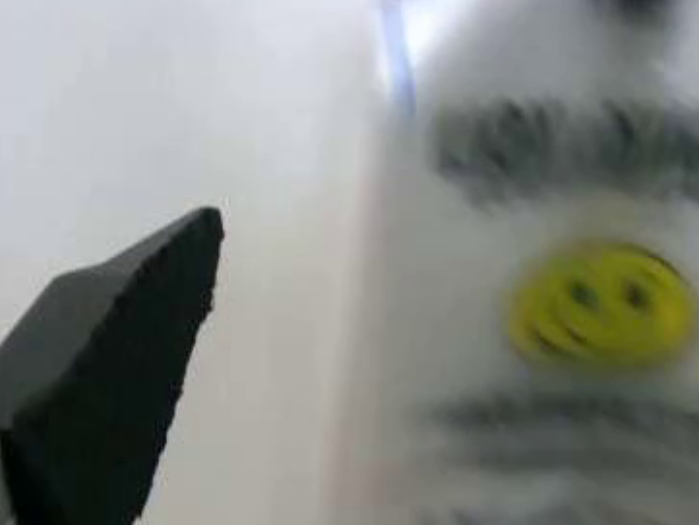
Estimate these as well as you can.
What is the true length of the yellow smiley, not its size in pixels?
(A) 2.8 in
(B) 4.4 in
(B) 4.4 in
